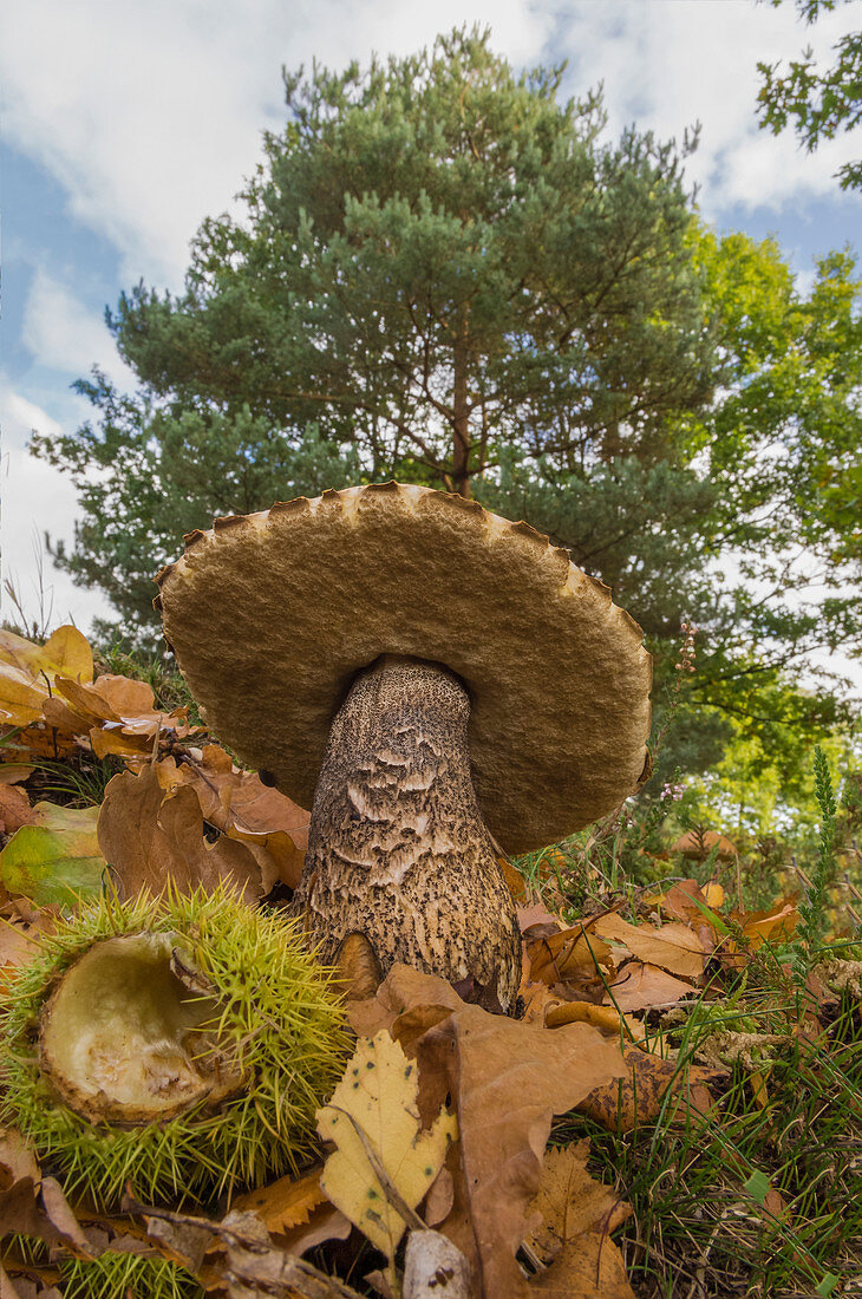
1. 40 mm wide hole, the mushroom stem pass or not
No.
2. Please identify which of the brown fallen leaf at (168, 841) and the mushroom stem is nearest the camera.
brown fallen leaf
